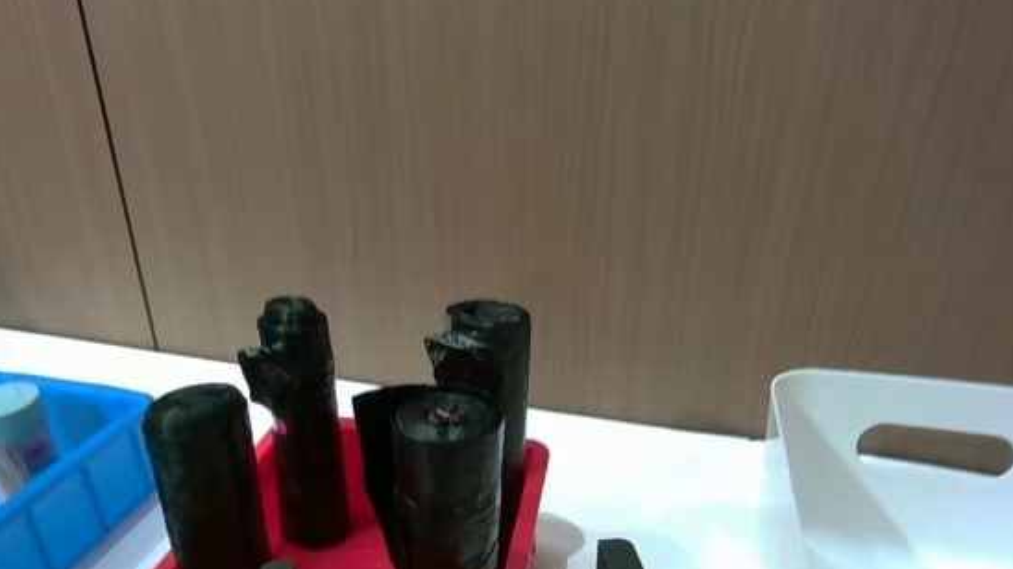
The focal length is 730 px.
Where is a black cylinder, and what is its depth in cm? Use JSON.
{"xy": [198, 436], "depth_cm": 30.4}
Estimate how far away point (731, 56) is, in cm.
46.2
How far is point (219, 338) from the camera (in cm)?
71.4
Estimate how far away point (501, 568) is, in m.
0.38
